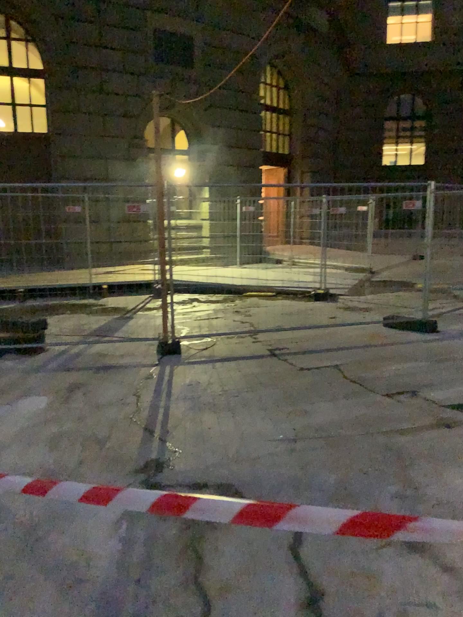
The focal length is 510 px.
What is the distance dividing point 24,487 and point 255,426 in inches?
108

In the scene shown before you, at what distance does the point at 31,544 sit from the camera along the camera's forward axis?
2.45m

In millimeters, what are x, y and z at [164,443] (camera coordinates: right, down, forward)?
(-463, 987, 3568)

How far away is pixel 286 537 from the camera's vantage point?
2.49 m

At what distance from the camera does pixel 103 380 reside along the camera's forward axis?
16.3 feet

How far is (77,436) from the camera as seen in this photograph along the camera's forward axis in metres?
3.72

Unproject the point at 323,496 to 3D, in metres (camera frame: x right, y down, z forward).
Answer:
(0.52, 1.10, 2.89)

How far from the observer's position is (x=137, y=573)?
2.23 m

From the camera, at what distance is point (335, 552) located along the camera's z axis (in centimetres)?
237

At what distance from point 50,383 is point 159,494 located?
416 centimetres

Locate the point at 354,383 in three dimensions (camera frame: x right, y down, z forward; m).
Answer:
(1.20, 0.79, 4.95)

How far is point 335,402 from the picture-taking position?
14.4ft

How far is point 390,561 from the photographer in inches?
89.6

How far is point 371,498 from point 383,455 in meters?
0.54

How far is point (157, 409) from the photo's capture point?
4.22 metres

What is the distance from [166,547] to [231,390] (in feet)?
7.74

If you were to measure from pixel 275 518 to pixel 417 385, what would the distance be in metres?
4.22
